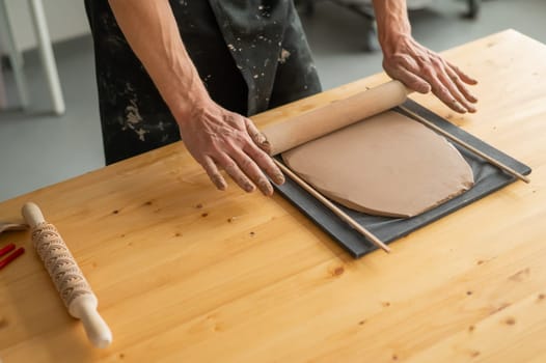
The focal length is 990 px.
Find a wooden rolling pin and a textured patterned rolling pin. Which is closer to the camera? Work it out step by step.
Wooden rolling pin: at (332, 116), depth ≈ 177.8 cm
Textured patterned rolling pin: at (66, 276), depth ≈ 149.5 cm
Compare the depths: 149.5 < 177.8
Closer to the camera: textured patterned rolling pin
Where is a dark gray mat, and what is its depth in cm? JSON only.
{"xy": [409, 224], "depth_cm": 159.1}
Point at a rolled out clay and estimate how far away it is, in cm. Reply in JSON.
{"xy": [384, 167], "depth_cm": 168.9}
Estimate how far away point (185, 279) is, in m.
1.534
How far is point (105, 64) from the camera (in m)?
1.951
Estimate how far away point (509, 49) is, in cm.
207.0
